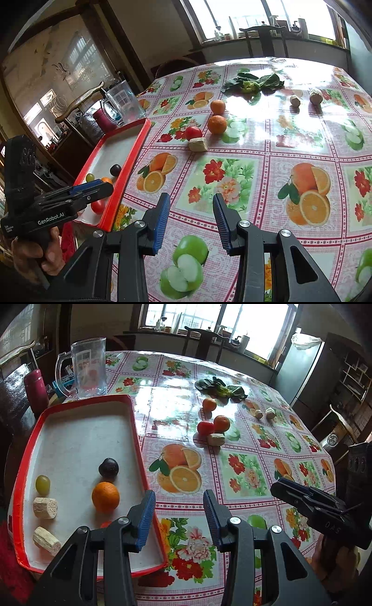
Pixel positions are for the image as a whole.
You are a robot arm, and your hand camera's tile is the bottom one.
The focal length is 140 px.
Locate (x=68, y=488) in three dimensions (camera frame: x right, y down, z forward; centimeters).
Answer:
(-15.4, 4.5, 15.4)

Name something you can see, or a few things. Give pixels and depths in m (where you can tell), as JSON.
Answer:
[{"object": "dark plum", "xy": [108, 467], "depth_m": 0.169}, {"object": "green grape", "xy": [42, 484]}, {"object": "pale block", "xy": [217, 439], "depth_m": 0.248}, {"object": "flowered tablecloth", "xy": [232, 466], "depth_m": 0.243}, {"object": "clear plastic jug", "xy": [89, 367]}, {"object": "red-rimmed tray", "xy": [134, 434], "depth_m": 0.220}]

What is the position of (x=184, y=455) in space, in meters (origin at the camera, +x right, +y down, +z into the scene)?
(0.008, -0.001, 0.235)

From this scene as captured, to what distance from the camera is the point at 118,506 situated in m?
0.16

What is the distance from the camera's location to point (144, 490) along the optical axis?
167mm

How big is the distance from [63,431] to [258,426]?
47.4cm

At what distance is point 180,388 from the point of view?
1.231 feet

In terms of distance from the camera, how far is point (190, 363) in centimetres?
44.6

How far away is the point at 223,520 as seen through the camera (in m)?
0.08

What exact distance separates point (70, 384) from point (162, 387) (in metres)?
0.27

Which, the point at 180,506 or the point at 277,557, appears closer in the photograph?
the point at 277,557

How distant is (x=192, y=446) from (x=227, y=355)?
5.151 feet

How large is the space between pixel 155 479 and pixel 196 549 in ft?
0.36

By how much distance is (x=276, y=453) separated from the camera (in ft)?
0.99

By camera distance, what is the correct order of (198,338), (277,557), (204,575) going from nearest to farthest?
(277,557)
(204,575)
(198,338)

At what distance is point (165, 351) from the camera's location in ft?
4.03

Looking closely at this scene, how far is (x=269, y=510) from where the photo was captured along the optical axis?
199 millimetres

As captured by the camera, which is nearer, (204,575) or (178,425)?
(204,575)
